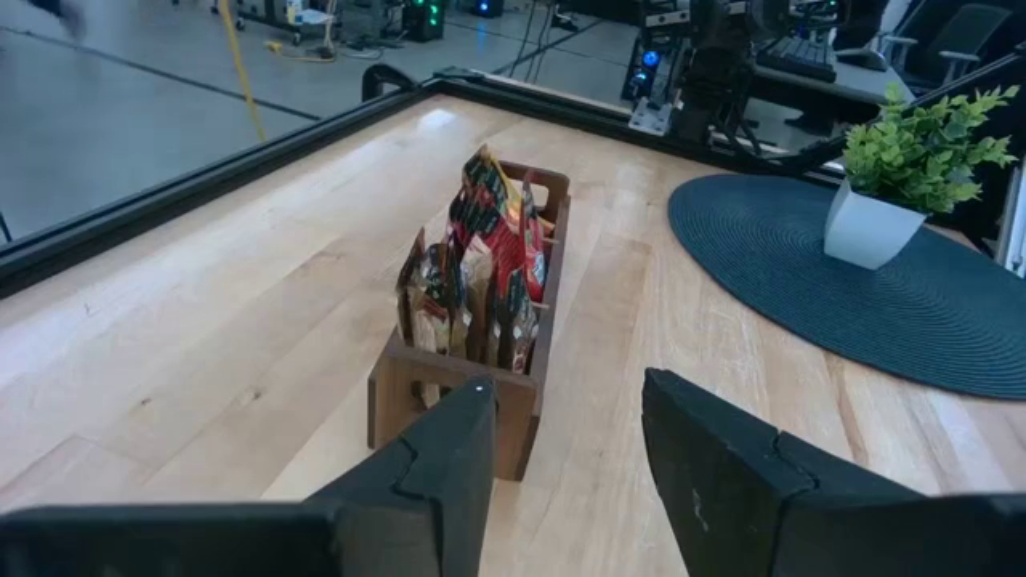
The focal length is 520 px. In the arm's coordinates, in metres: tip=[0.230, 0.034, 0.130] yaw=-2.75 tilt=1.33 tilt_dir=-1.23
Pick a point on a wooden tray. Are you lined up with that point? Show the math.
Wooden tray: at (407, 366)
Going straight down, the gripper lands: below the image
Gap right in the image ≈ -0.043 m
Gap up in the image ≈ 0.088 m
Image right, in the arm's axes = (cos(yaw), sin(yaw)) = (cos(-2.75), sin(-2.75)) = (-0.924, -0.382)
Image up, in the arm's axes = (-sin(yaw), cos(yaw)) = (0.382, -0.924)
Move = gap right × image right + gap up × image up = -0.043 × (-0.924, -0.382) + 0.088 × (0.382, -0.924) = (0.073, -0.065) m
Target = tip + move = (0.230, 0.034) + (0.073, -0.065) = (0.303, -0.031) m
Length of the move = √(0.073² + (-0.065)²) = 0.098 m
Lined up (within 0.02 m)? 0.098 ≥ 0.02, so no
